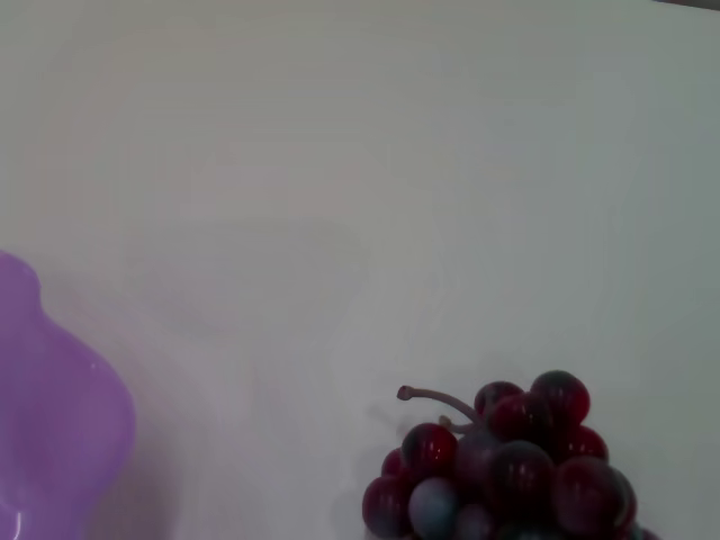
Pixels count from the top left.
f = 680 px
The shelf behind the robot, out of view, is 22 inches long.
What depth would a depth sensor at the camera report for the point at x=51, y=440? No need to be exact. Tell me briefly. 237 mm.
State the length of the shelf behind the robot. The shelf behind the robot is 22 inches long.
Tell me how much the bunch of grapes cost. I can't tell what the grapes cost from a photo.
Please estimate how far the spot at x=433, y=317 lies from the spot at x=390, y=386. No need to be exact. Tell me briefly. The distance is about 39 mm.
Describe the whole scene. A bunch of dark red grapes with a curved stem sits on a plain, pale surface at the bottom of the view, right of centre. A smooth purple object with a wavy edge is partly visible at the left. The rest of the surface is mostly empty.
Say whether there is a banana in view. No, there isn't.
